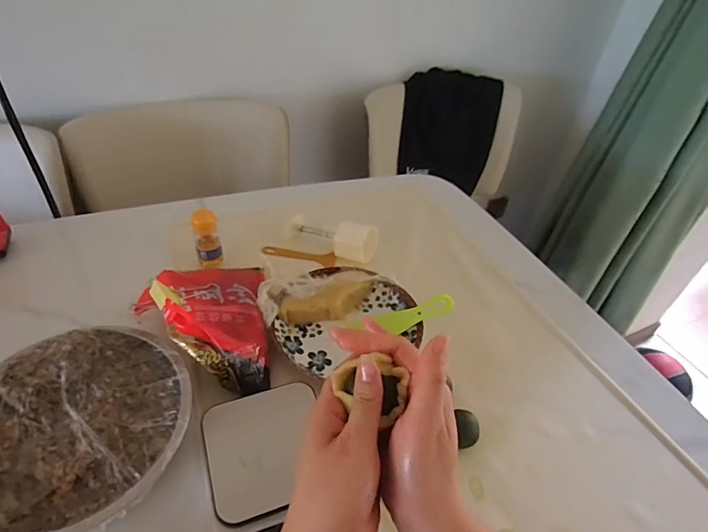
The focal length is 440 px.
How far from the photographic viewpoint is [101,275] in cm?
80.3

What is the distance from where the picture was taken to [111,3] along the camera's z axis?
0.760 meters

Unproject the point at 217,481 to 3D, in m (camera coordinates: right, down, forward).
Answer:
(-0.126, 0.198, 0.393)

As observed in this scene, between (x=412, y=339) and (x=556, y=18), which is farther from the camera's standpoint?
(x=556, y=18)

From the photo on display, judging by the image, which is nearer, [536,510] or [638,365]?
[536,510]

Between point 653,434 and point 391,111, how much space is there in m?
0.821

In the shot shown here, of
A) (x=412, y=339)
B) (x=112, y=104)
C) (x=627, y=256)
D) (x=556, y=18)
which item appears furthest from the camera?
(x=556, y=18)

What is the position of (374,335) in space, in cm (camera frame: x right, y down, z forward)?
(1.4, 5.1, 32.2)

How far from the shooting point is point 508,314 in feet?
2.015

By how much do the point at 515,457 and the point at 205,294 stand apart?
393mm

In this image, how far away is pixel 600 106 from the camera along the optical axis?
4.528ft

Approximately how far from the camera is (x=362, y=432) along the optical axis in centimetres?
27.9

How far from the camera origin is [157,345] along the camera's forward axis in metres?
0.457

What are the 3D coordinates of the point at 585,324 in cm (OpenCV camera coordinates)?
(32.2, 8.2, 63.0)

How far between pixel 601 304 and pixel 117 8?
1394 mm

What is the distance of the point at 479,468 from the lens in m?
0.461

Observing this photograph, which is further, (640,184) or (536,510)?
(640,184)

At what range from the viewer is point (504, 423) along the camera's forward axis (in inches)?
19.86

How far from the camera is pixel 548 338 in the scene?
0.593m

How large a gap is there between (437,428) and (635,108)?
46.93 inches

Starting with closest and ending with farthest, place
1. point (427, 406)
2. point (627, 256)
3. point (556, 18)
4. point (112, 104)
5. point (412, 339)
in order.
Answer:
1. point (427, 406)
2. point (412, 339)
3. point (112, 104)
4. point (627, 256)
5. point (556, 18)

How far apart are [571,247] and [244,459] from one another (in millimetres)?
1218

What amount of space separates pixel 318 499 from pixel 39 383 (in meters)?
0.312
